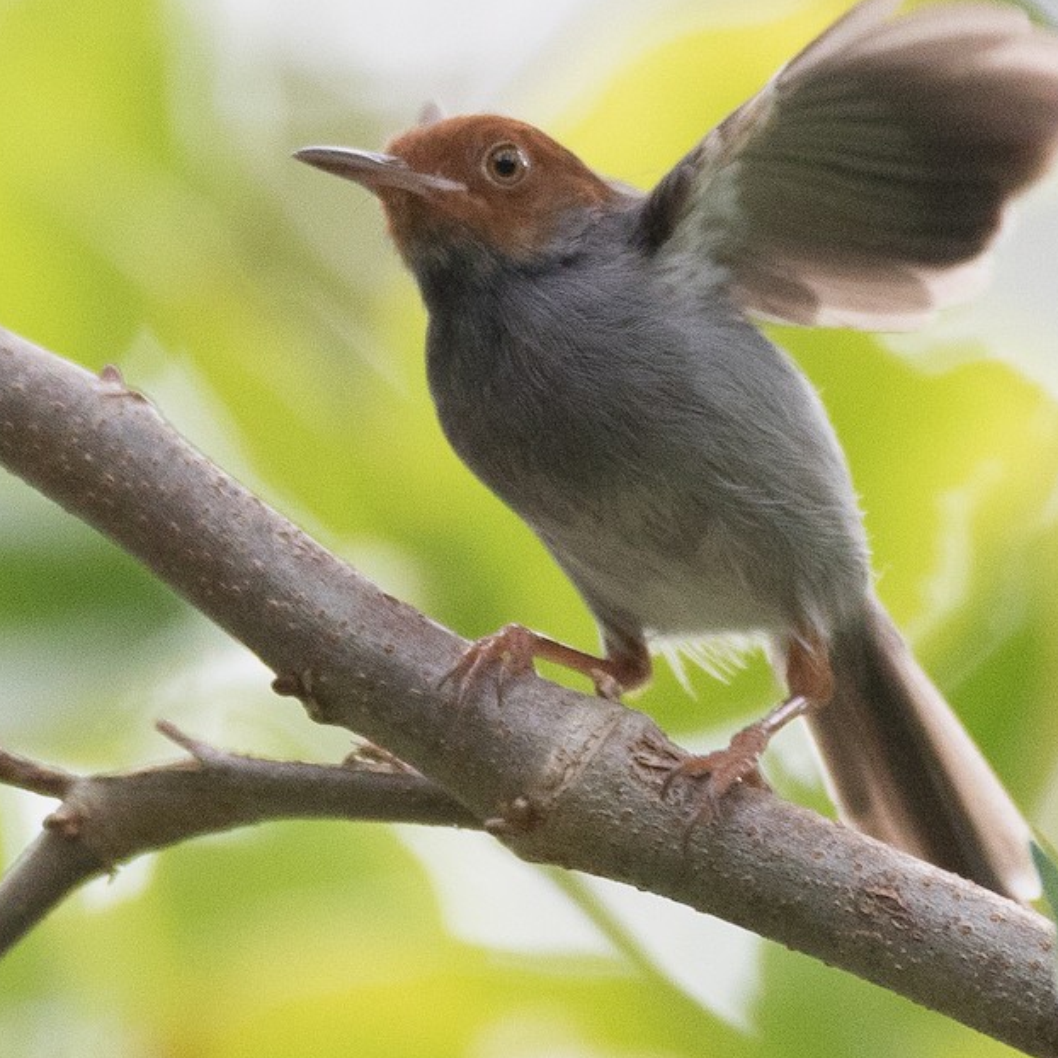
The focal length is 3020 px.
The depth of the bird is 301 mm.
